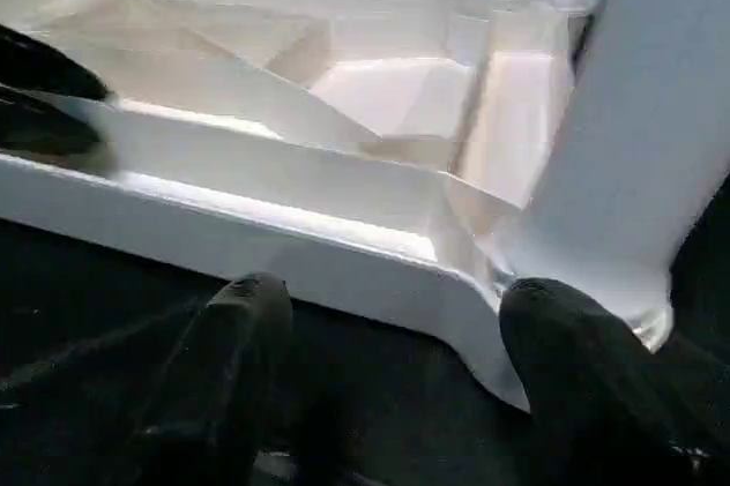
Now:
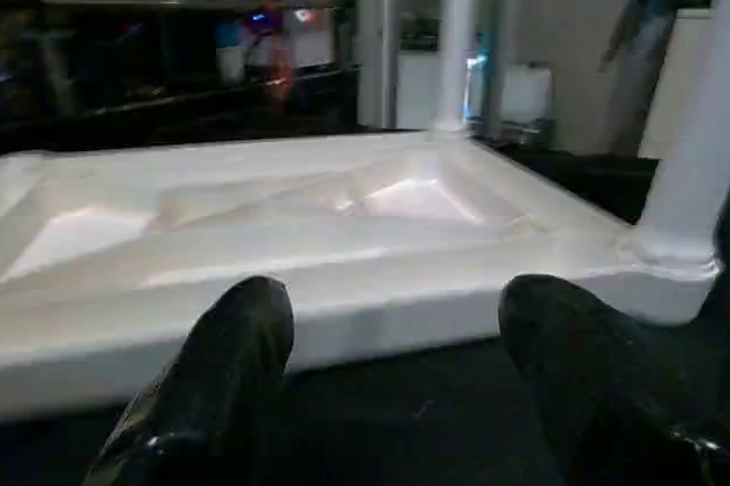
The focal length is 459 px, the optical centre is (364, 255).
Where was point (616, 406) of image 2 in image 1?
on the gripper
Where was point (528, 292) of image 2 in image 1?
on the gripper
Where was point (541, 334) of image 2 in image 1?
on the gripper
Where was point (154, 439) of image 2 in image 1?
on the gripper
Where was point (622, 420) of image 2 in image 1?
on the gripper
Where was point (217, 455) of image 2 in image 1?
on the gripper
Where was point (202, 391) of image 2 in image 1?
on the gripper
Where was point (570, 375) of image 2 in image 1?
on the gripper
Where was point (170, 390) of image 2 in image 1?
on the gripper
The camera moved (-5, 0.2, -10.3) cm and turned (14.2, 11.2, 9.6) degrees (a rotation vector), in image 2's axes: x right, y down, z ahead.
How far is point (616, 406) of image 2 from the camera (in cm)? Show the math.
In image 1: it moves with the camera, so can't triangulate
Depth: about 6.8 cm
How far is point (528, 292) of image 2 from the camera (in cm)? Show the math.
In image 1: it moves with the camera, so can't triangulate
Depth: about 9.7 cm
